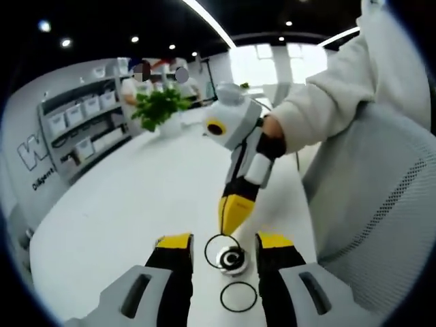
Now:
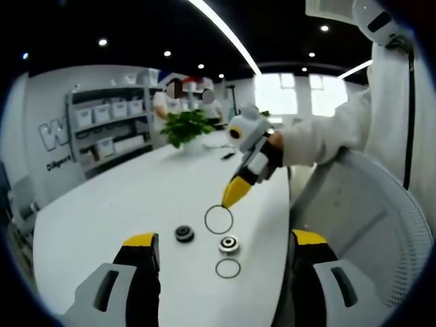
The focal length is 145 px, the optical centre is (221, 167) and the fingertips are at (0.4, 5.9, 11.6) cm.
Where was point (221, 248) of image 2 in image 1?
[222, 270]
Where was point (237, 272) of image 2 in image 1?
[252, 303]
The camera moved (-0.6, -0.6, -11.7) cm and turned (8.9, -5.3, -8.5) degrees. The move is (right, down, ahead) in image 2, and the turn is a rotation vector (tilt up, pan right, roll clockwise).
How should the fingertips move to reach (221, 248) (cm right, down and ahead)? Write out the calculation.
Match in image 1: (222, 270)
Lens distortion: too large to triangulate
Depth by eye ≈ 24.0 cm
Right of the camera ≈ -0.1 cm
Down from the camera ≈ 15.3 cm
From the fingertips = (right, down, depth) − fingertips = (-0.1, 15.3, 24.0) − (0.4, 5.9, 11.6) = (-0.5, 9.4, 12.4) cm
Between the fingers? no
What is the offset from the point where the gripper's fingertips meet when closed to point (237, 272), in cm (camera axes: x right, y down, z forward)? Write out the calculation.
Match in image 1: (252, 303)
Lens distortion: too large to triangulate
Depth by eye ≈ 20.0 cm
Right of the camera ≈ 2.7 cm
Down from the camera ≈ 18.2 cm
From the fingertips = (right, down, depth) − fingertips = (2.7, 18.2, 20.0) − (0.4, 5.9, 11.6) = (2.3, 12.3, 8.4) cm
Between the fingers? no
